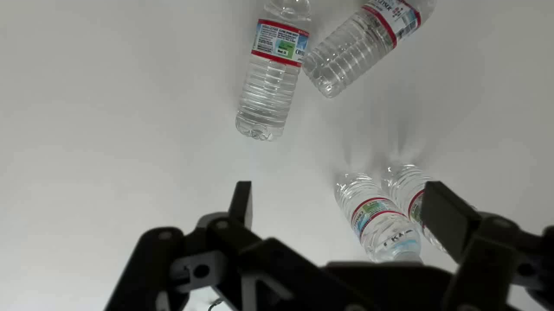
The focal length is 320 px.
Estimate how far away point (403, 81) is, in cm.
45.6
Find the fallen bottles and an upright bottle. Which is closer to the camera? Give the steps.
Fallen bottles: pixel (272, 82), depth ≈ 37.1 cm
Upright bottle: pixel (404, 185), depth ≈ 44.4 cm
Depths: 37.1 < 44.4
Answer: fallen bottles
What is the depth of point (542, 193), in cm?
54.1
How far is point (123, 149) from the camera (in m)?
0.46
